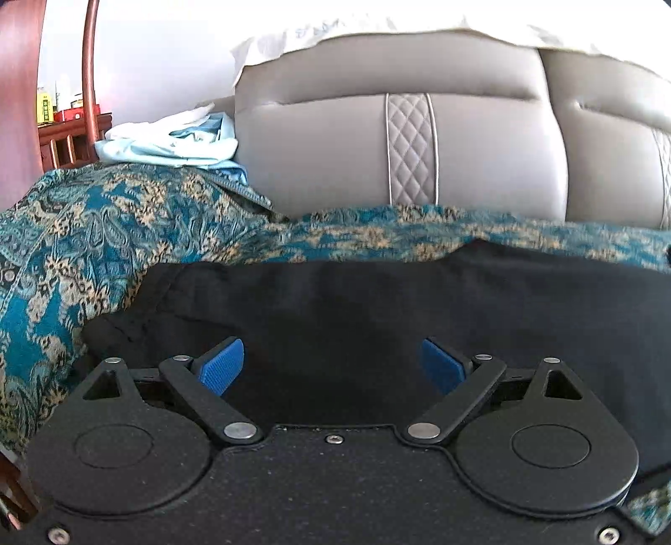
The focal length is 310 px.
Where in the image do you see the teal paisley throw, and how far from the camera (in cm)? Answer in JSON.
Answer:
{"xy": [84, 234], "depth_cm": 26.9}

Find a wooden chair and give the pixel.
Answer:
(87, 75)

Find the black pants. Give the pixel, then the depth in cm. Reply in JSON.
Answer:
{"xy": [377, 302], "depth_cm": 23.1}

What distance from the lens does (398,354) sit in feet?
0.607

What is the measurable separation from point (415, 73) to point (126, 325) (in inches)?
23.56

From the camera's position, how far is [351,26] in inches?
19.41

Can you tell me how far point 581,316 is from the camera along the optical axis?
185mm

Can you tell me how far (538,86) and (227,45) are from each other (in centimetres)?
88.9

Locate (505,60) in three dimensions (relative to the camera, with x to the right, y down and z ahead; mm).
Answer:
(345, -405, 456)

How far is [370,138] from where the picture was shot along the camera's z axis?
50.6 centimetres

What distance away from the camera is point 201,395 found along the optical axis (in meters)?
0.071

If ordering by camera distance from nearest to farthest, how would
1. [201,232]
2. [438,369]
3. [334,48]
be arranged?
[438,369]
[201,232]
[334,48]

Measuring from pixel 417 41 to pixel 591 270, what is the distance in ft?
1.690

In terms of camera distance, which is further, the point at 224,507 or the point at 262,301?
the point at 262,301

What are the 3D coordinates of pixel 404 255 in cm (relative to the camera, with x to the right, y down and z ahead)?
(7.8, -0.8, 34.0)

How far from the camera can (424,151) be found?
1.602 feet

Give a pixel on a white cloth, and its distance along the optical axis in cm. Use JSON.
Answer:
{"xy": [377, 29], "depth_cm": 48.2}

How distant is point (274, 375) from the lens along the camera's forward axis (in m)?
0.184

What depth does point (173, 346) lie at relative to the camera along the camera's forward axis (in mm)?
208

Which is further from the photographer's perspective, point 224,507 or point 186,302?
point 186,302

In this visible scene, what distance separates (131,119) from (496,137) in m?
1.212
